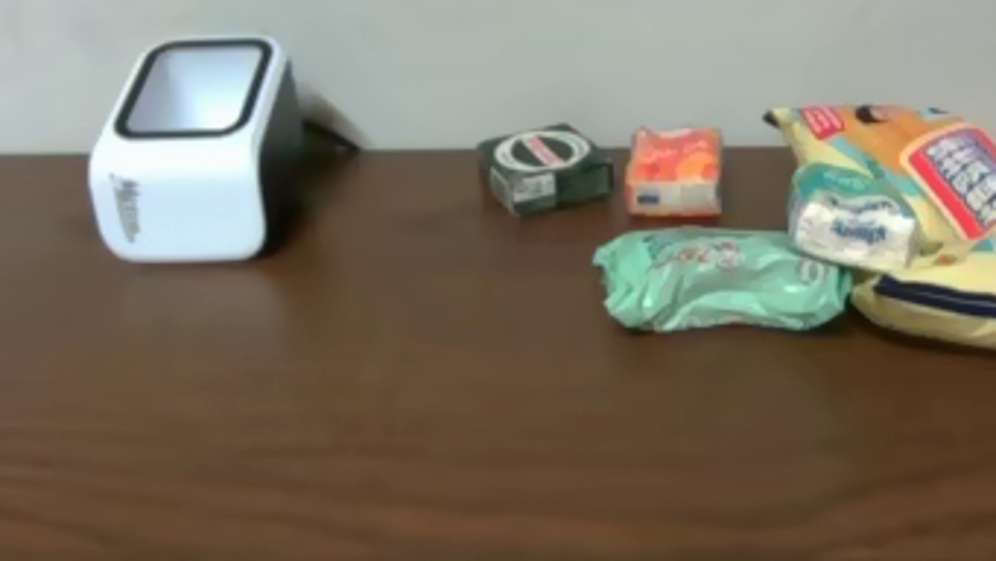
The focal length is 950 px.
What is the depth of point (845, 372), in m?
0.40
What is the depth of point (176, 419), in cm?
38.6
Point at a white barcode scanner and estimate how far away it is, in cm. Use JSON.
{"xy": [194, 162], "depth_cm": 46.6}
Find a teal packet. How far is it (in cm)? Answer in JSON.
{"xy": [693, 279], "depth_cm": 41.4}
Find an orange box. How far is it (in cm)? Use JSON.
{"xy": [676, 165], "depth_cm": 50.3}
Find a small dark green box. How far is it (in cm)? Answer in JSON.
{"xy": [544, 168], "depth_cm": 52.0}
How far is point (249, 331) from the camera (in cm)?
43.9
